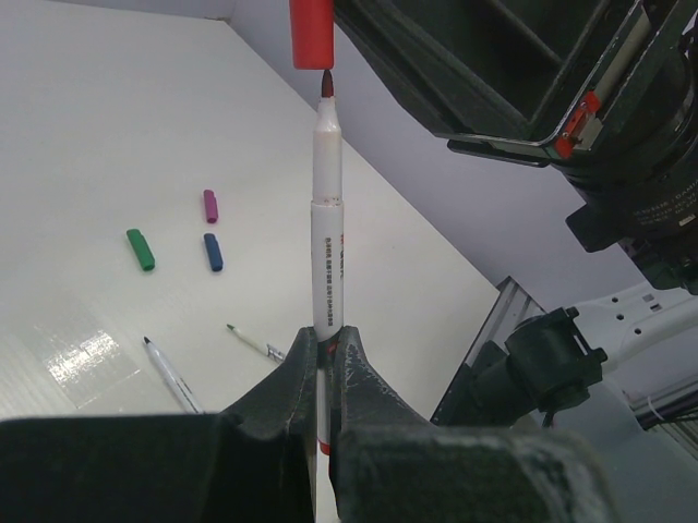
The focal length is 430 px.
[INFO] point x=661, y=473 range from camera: 24.8 inches
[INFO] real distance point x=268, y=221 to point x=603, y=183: 15.1 inches
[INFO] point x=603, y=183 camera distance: 7.4 inches
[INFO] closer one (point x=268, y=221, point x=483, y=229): point x=268, y=221
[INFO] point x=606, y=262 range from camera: 25.9 inches
